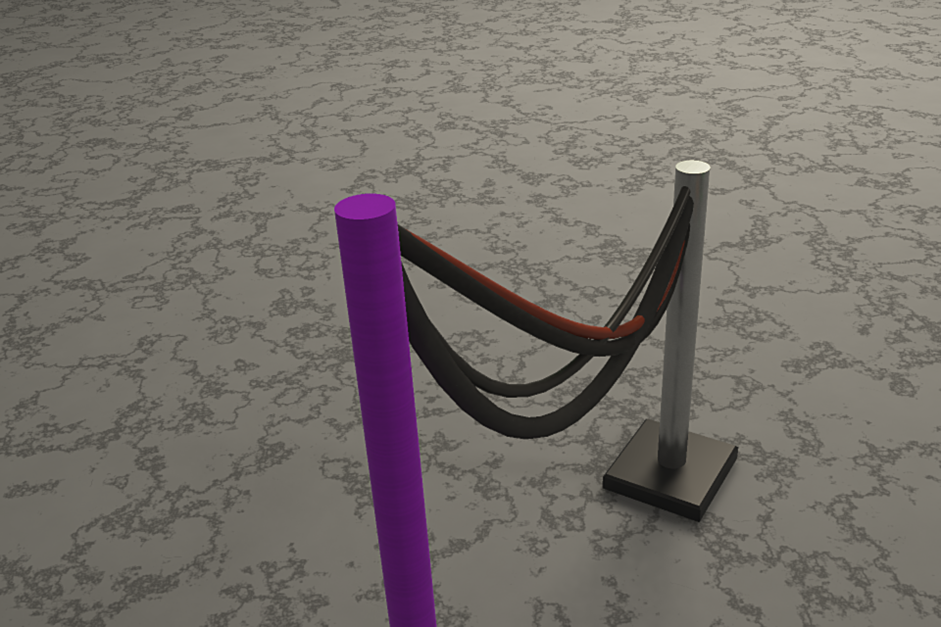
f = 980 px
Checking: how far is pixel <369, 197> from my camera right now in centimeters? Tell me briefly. 33.0 cm from the camera.
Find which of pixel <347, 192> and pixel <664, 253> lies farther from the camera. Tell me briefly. Pixel <347, 192>.
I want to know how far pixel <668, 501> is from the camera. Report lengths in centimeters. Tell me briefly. The camera is 69.0 cm from pixel <668, 501>.
